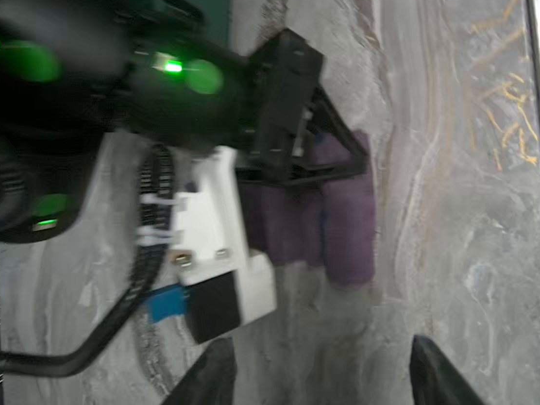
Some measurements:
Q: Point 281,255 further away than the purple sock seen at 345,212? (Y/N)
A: Y
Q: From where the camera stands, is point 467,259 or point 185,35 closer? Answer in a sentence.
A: Of point 467,259 and point 185,35, nearest the camera position is point 185,35.
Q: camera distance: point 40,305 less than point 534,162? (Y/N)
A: N
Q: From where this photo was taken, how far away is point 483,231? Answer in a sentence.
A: Measured from the camera, point 483,231 is 19.7 centimetres away.
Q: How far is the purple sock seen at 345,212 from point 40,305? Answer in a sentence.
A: Taking depth into account, the purple sock seen at 345,212 and point 40,305 are 46.7 centimetres apart.
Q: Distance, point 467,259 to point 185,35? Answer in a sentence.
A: Between point 467,259 and point 185,35, the distance is 20.9 centimetres.
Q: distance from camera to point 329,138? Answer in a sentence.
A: Along the camera's viewing axis, point 329,138 is 22.1 centimetres out.
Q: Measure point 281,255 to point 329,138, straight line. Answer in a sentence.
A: A string stretched from point 281,255 to point 329,138 would measure 10.9 centimetres.
